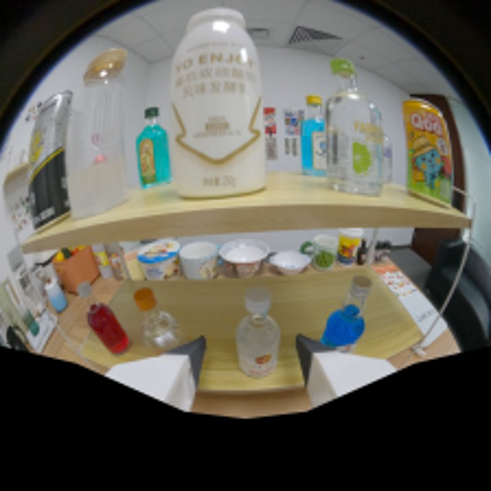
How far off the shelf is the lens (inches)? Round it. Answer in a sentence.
The lens's height over the shelf is 7 inches.
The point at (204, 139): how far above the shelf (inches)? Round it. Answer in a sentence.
The point at (204, 139) is 8 inches above the shelf.
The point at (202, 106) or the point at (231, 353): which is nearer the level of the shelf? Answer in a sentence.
Of the point at (202, 106) and the point at (231, 353), the point at (231, 353) is lower.
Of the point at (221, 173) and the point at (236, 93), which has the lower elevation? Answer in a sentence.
The one that's lower is the point at (221, 173).
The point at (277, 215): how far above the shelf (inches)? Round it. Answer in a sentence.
Relative to the shelf, the height of the point at (277, 215) is 7 inches.
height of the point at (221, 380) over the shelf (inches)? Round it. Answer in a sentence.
Measured up from the shelf, the point at (221, 380) is at 0 inches.
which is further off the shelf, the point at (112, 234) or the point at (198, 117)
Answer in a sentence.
Of the point at (112, 234) and the point at (198, 117), the point at (198, 117) is higher.
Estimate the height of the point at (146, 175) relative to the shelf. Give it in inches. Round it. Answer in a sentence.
Measured up from the shelf, the point at (146, 175) is at 7 inches.
